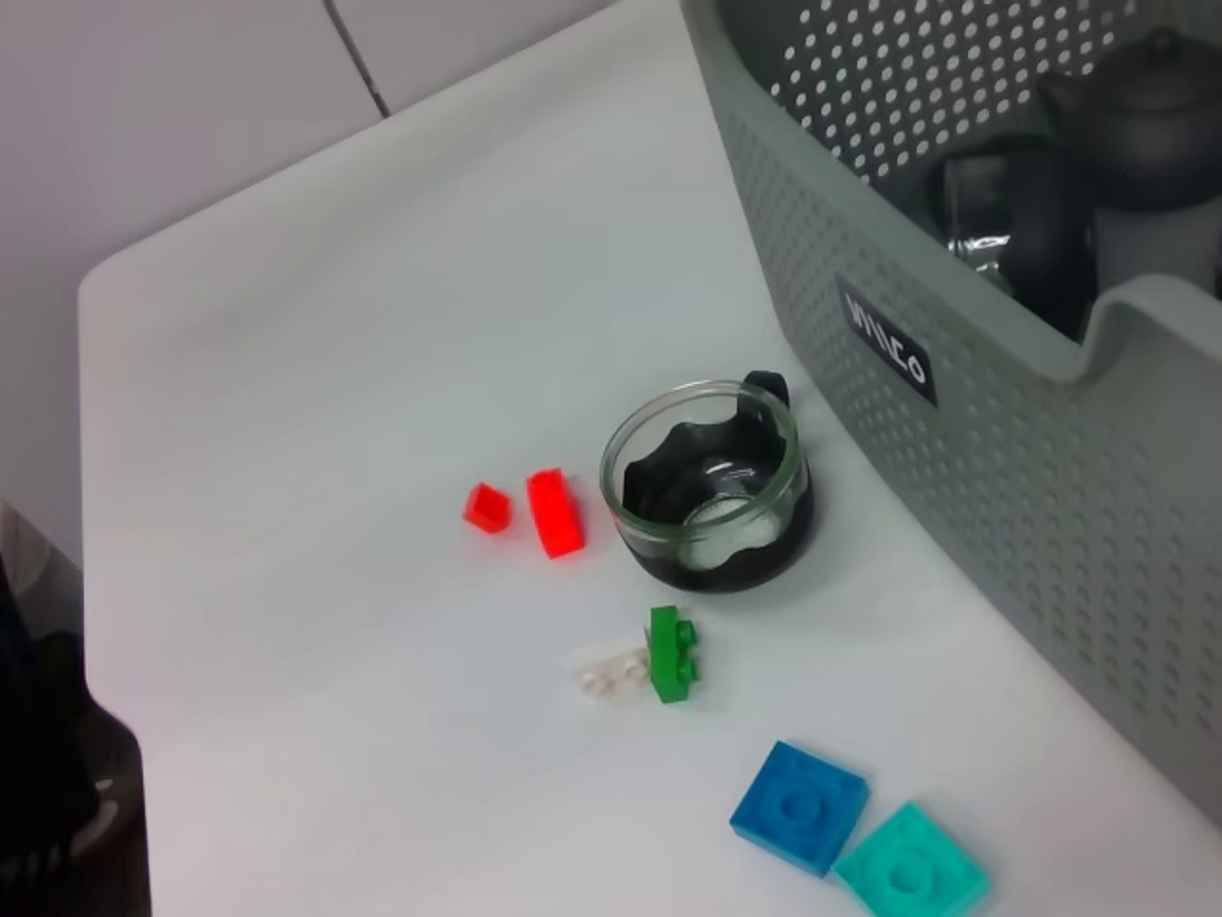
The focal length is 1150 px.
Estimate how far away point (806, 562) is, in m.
0.428
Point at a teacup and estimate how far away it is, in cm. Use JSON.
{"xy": [711, 488], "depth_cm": 45.8}
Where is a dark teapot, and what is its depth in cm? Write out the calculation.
Position in the image: (1146, 115)
Edges: (1120, 47), (1186, 208)
Size in pixels = √((1186 − 1120)² + (208 − 47)²) = 174 px
Real size ≈ 7.2 cm
Depth = focal length × real size / size in pixels = 1150 × 7.2 / 174 = 47.6 cm
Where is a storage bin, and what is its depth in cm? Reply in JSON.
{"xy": [993, 383], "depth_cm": 28.8}
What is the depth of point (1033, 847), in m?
0.334
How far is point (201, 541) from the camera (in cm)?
55.7
